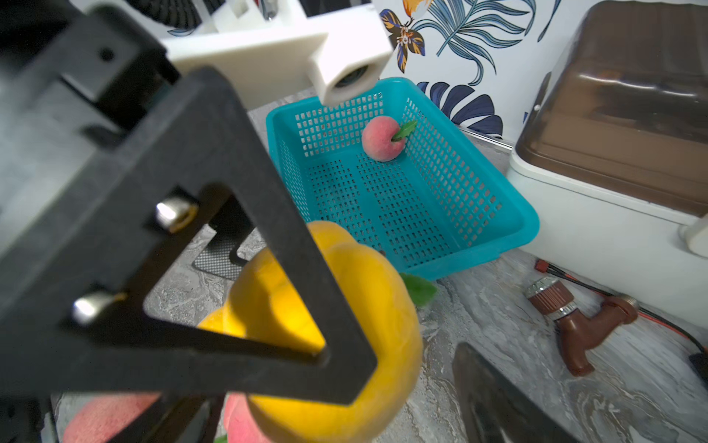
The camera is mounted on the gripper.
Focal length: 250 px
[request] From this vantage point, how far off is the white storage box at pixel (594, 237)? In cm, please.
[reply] Around 25.5 centimetres
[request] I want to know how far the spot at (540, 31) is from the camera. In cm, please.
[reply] Around 35.9 centimetres
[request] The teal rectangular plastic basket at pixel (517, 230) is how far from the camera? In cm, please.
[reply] Around 25.2 centimetres
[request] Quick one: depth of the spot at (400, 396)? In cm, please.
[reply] Around 8.4 centimetres
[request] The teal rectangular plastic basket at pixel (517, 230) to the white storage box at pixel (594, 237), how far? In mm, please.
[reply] Around 82 millimetres
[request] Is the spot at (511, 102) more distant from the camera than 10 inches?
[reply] Yes
